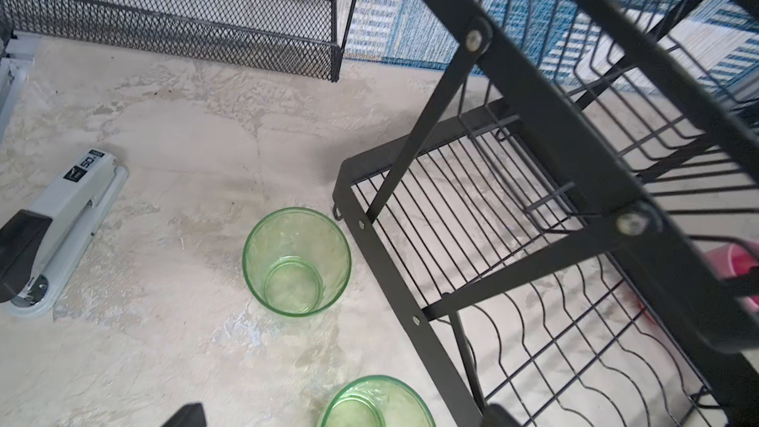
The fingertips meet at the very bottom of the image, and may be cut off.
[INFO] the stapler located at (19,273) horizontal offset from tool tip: left by 9.8 in
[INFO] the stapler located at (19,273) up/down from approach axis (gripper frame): down by 1.9 in
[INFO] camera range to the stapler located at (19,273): 9.9 in
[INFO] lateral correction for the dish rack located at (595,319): right by 11.1 in
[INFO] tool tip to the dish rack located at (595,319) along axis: 8.9 in
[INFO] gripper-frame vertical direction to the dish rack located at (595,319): down
